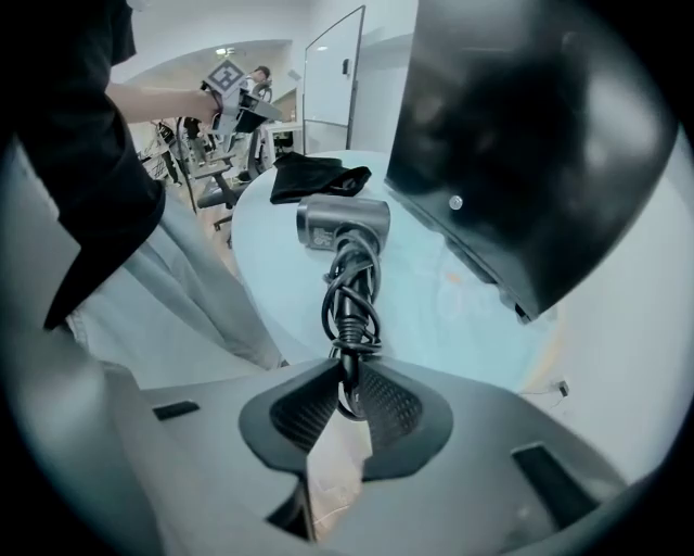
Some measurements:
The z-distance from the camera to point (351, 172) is 13.0 inches.
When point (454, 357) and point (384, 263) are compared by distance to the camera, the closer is point (454, 357).
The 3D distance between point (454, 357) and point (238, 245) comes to 12.6 inches.
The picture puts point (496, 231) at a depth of 6.8 inches.
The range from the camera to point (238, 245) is 8.6 inches.
